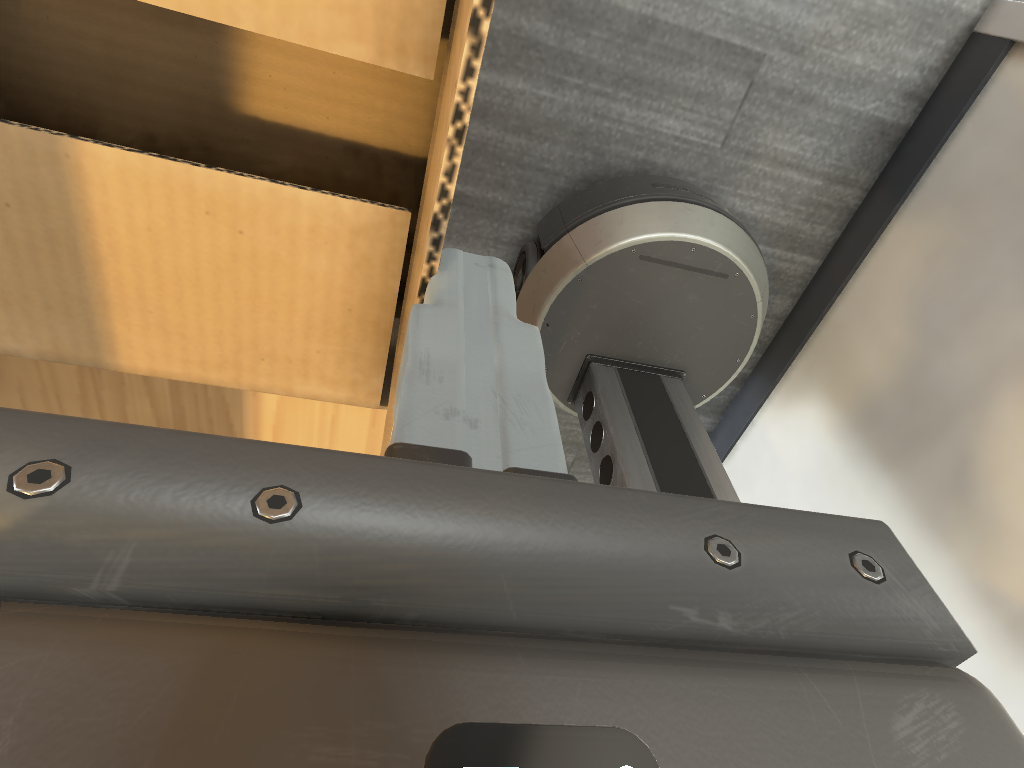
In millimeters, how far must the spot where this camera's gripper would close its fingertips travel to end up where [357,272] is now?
115

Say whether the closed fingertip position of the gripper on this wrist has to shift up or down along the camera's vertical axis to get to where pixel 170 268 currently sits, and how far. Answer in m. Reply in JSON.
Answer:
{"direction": "up", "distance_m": 0.023}

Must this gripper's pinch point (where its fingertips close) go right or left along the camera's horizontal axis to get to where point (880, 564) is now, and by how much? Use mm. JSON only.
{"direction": "right", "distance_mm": 59}

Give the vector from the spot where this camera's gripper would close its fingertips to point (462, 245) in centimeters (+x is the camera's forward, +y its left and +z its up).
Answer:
(115.3, 10.0, 28.8)

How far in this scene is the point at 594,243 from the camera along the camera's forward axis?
1072mm

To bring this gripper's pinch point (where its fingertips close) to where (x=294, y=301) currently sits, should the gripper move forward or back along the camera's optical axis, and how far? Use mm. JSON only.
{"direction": "forward", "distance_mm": 104}

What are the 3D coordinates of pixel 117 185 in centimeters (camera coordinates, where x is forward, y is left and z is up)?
(21.8, 14.9, 7.5)

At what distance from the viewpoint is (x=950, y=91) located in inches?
44.54

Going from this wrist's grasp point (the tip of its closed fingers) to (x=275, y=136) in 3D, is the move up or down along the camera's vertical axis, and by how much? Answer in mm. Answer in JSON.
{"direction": "up", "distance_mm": 99}

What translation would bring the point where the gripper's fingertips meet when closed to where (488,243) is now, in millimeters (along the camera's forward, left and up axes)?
(1155, 41, 293)

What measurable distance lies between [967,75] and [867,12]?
0.769 feet

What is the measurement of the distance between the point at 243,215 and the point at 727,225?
104.0 centimetres

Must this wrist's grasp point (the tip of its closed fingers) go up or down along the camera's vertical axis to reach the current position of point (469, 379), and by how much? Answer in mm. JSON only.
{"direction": "down", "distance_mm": 25}

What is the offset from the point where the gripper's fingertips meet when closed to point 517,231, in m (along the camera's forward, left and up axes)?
(1.142, -0.024, 0.317)

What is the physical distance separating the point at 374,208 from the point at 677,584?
0.676 ft

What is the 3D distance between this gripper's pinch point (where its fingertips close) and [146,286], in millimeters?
173

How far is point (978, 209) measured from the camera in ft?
3.445

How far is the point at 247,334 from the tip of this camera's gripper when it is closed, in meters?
0.157

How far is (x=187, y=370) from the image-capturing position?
0.273 m

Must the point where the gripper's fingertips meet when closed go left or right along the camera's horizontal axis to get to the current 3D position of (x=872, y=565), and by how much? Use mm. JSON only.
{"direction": "right", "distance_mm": 58}
